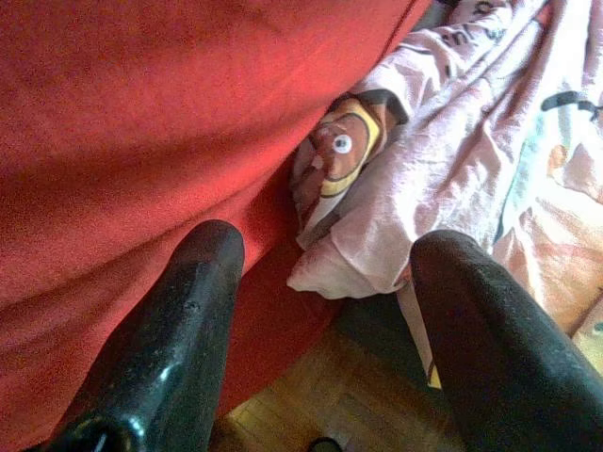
**Quick one: depth of the point at (x=480, y=259)?**
80 millimetres

**Quick one: depth of the point at (x=293, y=415)?**
665 millimetres

**Quick one: depth of the point at (x=382, y=243)?**
278 millimetres

**Quick one: depth of the point at (x=548, y=80)?**
307 millimetres

**Quick one: depth of the point at (x=435, y=280)?**
90 millimetres

**Quick one: depth of the point at (x=318, y=233)?**
312 millimetres

**what's the real distance the point at (x=483, y=336) to the point at (x=293, y=415)**
678 millimetres

**Give me the range from the camera to the point at (x=483, y=336).**
66 millimetres

